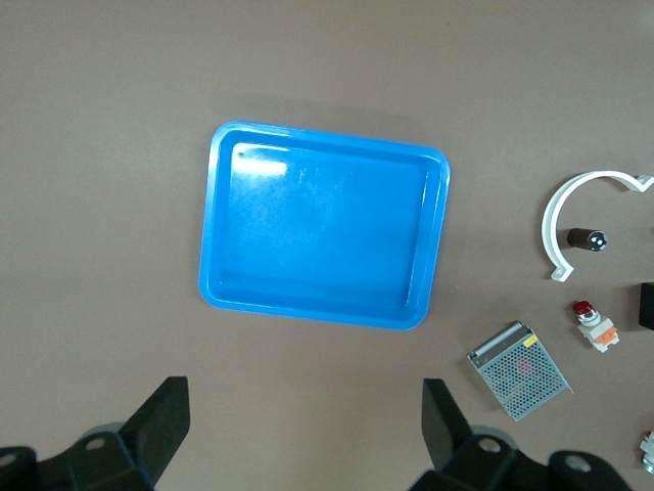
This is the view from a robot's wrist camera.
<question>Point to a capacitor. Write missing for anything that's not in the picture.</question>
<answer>(587, 239)</answer>
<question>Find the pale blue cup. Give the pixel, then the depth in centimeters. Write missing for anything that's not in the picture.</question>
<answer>missing</answer>
